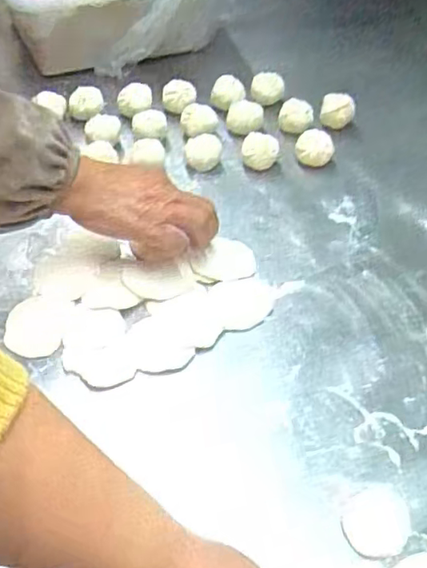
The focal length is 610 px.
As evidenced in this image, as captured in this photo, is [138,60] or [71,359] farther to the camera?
[138,60]

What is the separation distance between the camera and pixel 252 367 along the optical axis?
51.3 centimetres

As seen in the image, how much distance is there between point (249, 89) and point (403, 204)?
235mm

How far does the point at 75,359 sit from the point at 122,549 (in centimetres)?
24.3

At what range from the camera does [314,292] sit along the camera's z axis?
571mm

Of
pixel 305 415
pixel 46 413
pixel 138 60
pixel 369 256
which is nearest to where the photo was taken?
pixel 46 413

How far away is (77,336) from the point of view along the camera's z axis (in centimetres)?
51.9

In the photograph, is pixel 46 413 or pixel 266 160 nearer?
pixel 46 413

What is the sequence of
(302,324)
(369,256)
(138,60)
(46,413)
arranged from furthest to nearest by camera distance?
(138,60)
(369,256)
(302,324)
(46,413)

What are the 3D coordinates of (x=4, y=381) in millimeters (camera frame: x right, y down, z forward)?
(-89, 41, 257)

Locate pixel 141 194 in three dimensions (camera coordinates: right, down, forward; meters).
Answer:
(-0.060, -0.074, 0.511)

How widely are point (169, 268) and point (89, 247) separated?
8.4 cm

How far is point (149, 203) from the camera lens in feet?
1.679

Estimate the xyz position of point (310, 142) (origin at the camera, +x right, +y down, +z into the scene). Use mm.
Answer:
(105, -152, 670)

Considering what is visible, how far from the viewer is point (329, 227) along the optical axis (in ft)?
2.050

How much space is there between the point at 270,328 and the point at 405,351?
0.380 feet

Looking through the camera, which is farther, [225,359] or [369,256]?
[369,256]

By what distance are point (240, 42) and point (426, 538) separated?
2.330 feet

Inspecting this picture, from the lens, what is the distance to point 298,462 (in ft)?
1.516

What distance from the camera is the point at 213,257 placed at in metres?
0.579

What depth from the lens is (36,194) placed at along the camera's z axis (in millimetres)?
450

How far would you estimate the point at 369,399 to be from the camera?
19.63 inches

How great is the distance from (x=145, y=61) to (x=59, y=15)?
131 mm
